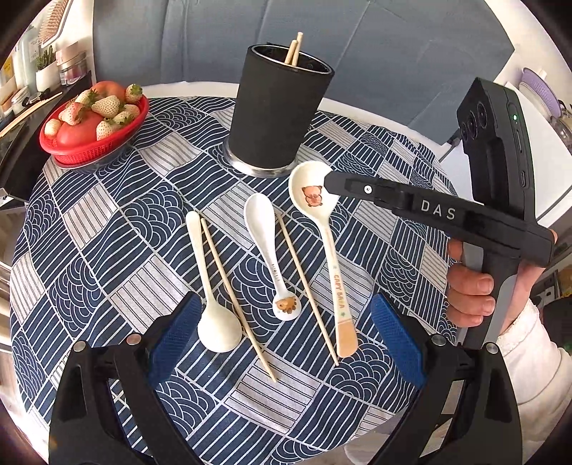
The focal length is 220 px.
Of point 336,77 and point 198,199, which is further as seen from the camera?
point 336,77

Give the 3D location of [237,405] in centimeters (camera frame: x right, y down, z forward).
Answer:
(-4.5, 16.2, 15.5)

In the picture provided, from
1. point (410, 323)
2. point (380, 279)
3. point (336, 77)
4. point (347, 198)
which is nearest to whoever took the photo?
point (410, 323)

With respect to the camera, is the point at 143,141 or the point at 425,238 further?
the point at 425,238

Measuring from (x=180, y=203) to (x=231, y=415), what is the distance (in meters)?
0.24

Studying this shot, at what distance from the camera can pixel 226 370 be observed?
17.1cm

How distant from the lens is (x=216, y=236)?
0.776 ft

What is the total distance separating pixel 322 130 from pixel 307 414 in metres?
0.47

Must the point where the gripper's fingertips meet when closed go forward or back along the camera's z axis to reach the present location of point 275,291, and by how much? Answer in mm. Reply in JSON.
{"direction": "forward", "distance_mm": 97}

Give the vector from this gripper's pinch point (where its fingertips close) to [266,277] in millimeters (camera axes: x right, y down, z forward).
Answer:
(-19, 13, 101)

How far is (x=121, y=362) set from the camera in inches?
2.01

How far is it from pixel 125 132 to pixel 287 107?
0.644 feet

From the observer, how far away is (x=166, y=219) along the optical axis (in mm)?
226

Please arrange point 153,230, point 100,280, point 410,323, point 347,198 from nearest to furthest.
point 410,323, point 100,280, point 153,230, point 347,198

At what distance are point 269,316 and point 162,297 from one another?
0.11 m

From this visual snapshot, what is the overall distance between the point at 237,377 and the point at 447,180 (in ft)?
2.35

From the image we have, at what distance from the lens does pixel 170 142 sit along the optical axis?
280 millimetres

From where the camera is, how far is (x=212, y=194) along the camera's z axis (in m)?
0.26

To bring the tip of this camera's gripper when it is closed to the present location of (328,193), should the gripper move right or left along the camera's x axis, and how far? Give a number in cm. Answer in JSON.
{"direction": "right", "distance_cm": 3.5}

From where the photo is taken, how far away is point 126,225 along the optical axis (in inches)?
8.03

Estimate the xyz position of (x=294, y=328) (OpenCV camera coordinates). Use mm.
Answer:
(9, 99, 213)

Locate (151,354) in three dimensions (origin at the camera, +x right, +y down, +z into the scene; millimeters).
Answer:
(-50, 45, 61)

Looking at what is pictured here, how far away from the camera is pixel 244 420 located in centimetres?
14.9

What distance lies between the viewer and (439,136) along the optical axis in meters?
0.64

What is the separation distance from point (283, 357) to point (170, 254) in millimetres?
157

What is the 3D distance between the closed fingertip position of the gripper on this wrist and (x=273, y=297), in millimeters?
100
